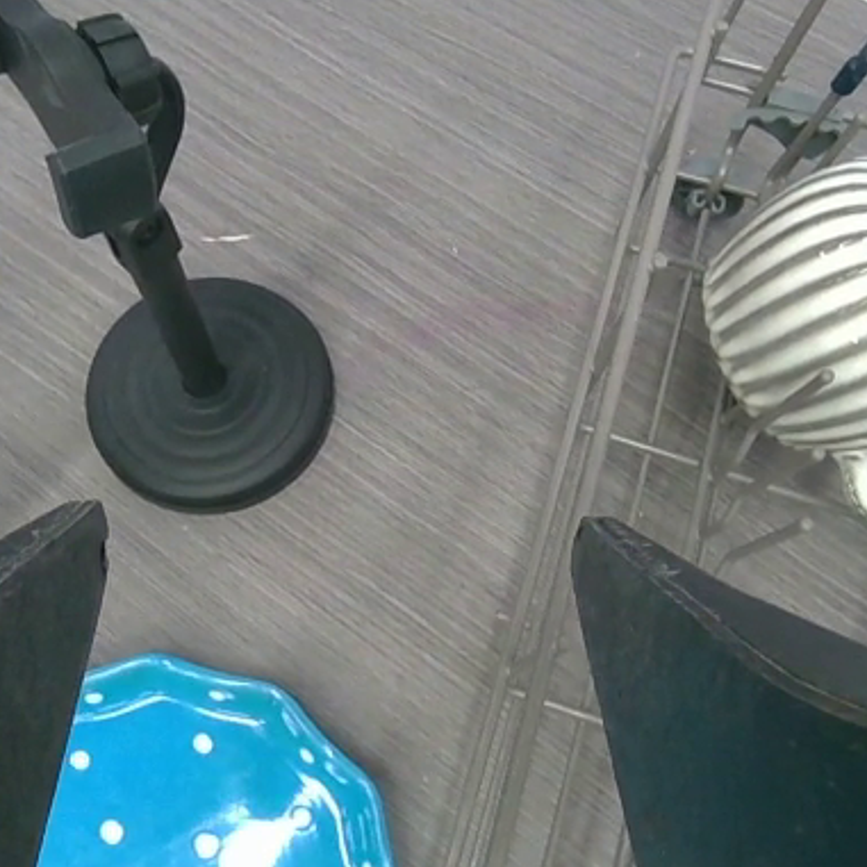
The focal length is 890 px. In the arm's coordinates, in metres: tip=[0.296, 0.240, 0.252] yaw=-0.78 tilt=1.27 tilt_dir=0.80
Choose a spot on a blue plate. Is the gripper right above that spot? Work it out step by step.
Blue plate: at (215, 838)
Where the gripper would land: (361, 691)
Gap right in the image ≈ -0.055 m
Gap up in the image ≈ -0.056 m
Image right, in the arm's axes = (cos(yaw), sin(yaw)) = (cos(-0.78), sin(-0.78)) = (0.711, -0.703)
Image up, in the arm's axes = (-sin(yaw), cos(yaw)) = (0.703, 0.711)
Move = gap right × image right + gap up × image up = -0.055 × (0.711, -0.703) + (-0.056) × (0.703, 0.711) = (-0.078, -0.001) m
Goal = tip + move = (0.296, 0.240) + (-0.078, -0.001) = (0.218, 0.239) m
Distance to move = √((-0.078)² + (-0.001)²) = 0.078 m
Lined up (within 0.02 m)? 0.078 ≥ 0.02, so no
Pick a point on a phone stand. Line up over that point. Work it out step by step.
Phone stand: at (208, 390)
Where the gripper would land: (361, 691)
Gap right in the image ≈ -0.065 m
Gap up in the image ≈ 0.123 m
Image right, in the arm's axes = (cos(yaw), sin(yaw)) = (cos(-0.78), sin(-0.78)) = (0.711, -0.703)
Image up, in the arm's axes = (-sin(yaw), cos(yaw)) = (0.703, 0.711)
Move = gap right × image right + gap up × image up = -0.065 × (0.711, -0.703) + 0.123 × (0.703, 0.711) = (0.040, 0.133) m
Goal = tip + move = (0.296, 0.240) + (0.040, 0.133) = (0.336, 0.373) m
Distance to move = √(0.040² + 0.133²) = 0.139 m
Lined up before moving (within 0.02 m)? 0.139 ≥ 0.02, so no
